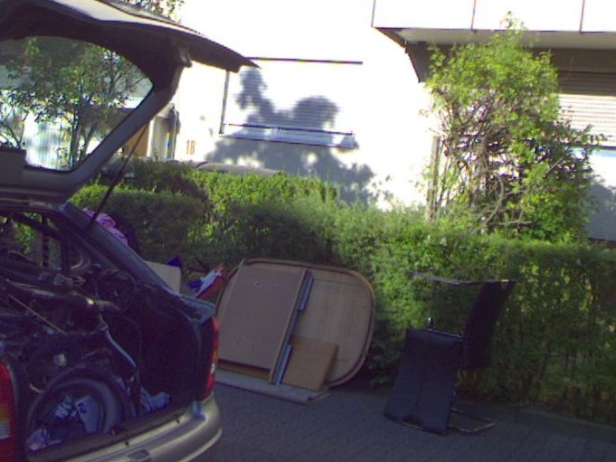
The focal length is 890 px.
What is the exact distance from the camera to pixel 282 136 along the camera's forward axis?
15.2 metres

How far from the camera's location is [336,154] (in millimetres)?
14788

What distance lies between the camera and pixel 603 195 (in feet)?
43.8

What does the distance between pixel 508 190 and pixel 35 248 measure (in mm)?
8611

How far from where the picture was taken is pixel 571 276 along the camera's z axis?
6.26 metres

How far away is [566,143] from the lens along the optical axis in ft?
36.8

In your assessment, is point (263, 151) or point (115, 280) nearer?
point (115, 280)

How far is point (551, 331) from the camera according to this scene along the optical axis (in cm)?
633

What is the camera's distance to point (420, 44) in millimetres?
14130

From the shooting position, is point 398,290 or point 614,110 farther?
point 614,110

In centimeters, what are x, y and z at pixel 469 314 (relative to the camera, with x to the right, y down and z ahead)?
(109, 55, 651)

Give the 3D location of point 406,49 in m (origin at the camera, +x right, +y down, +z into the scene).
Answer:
(1.49, -2.74, 14.30)

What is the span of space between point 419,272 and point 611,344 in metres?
1.29

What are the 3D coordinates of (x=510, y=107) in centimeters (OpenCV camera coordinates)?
(202, -123, 956)

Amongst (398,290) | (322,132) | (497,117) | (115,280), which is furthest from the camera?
(322,132)

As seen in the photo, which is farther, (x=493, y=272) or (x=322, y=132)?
(x=322, y=132)

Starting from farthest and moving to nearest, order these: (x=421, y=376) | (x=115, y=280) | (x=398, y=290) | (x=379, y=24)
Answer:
(x=379, y=24) → (x=398, y=290) → (x=421, y=376) → (x=115, y=280)

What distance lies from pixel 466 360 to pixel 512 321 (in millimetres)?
656

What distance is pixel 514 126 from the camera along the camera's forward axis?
9.85 meters

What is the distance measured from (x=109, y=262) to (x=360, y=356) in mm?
3376

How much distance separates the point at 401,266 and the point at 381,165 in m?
8.06

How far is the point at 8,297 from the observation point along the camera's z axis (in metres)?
3.73

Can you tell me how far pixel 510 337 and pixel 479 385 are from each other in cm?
40
